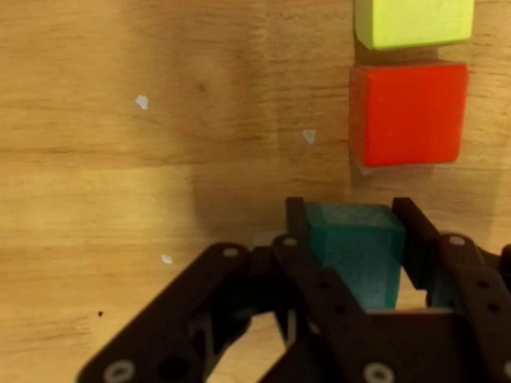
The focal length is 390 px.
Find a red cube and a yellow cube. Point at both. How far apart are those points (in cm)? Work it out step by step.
Red cube: pixel (415, 114), depth ≈ 14.5 cm
Yellow cube: pixel (421, 24), depth ≈ 13.5 cm
Difference in the image plane ≈ 2.9 cm
Depth difference = 14.5 − 13.5 = 1.0 cm
Straight-line distance = √(difference in the image plane² + depth difference²) = √(2.9² + 1.0²) = 3.1 cm
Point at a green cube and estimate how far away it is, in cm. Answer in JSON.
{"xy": [359, 260], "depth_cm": 15.1}
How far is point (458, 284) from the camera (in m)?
0.10
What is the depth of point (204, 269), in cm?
10.9
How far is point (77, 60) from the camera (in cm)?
16.3
